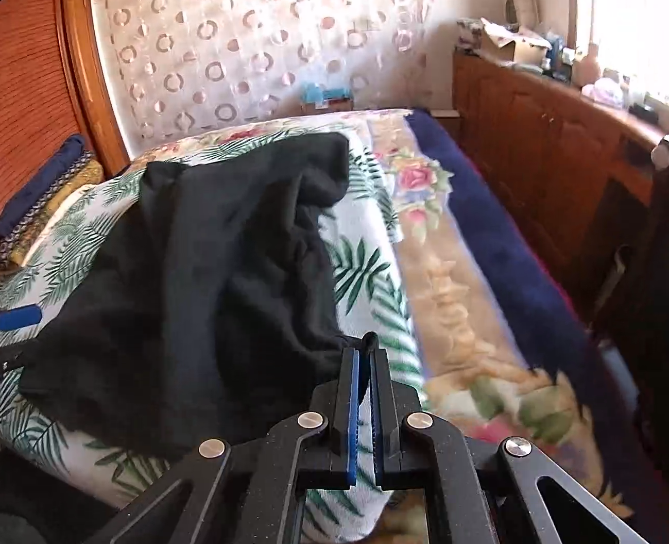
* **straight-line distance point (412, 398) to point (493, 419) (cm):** 42
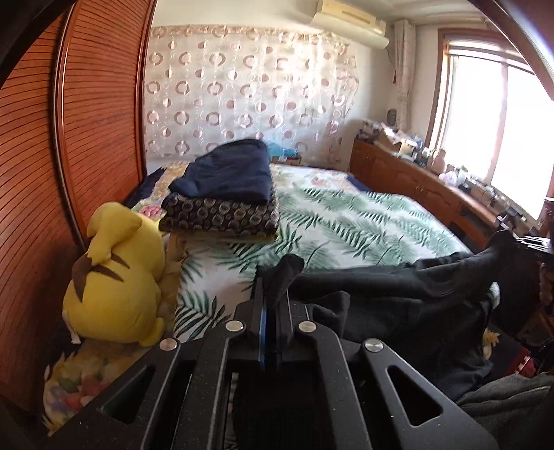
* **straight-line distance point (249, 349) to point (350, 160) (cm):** 261
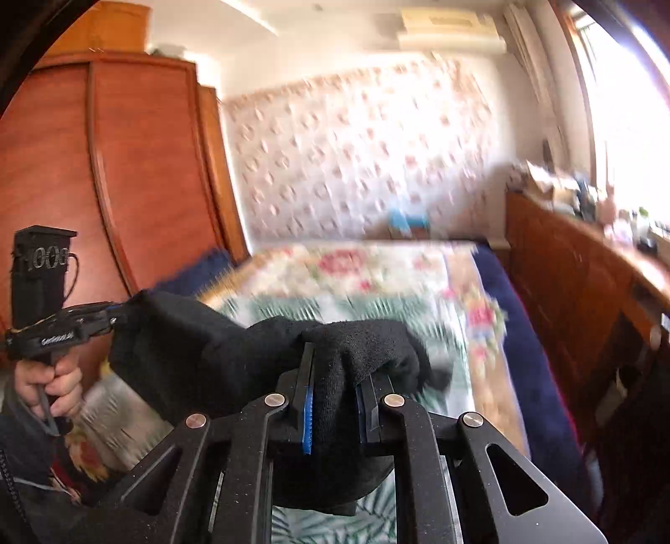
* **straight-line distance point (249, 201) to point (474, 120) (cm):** 213
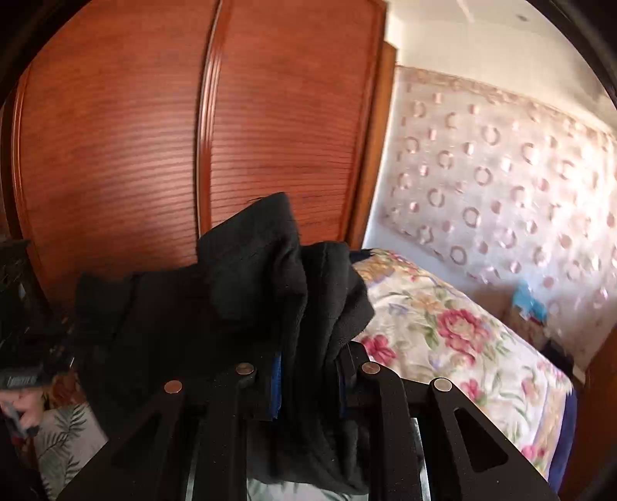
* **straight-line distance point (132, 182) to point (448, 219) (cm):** 189
